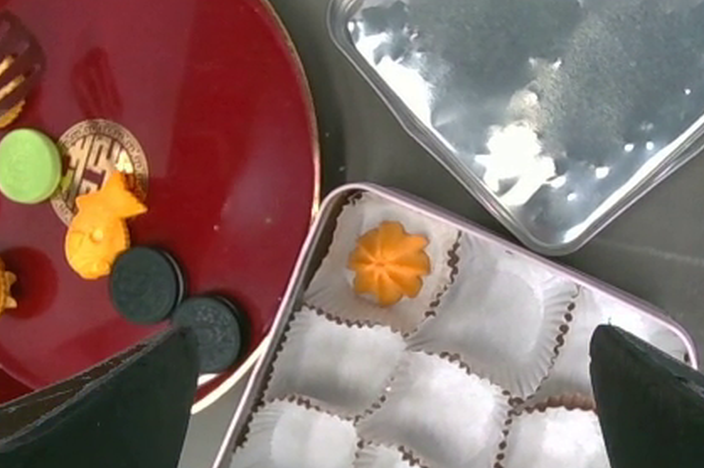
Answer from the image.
Question: Given a maximum fingertip travel of 500 millimetres, is the lid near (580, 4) out of reach of the gripper?
A: No
B: Yes
Answer: A

Question: So in this frame, is the gripper off to the left or the right of the red plate near (167, 49)?
A: left
B: right
Answer: B

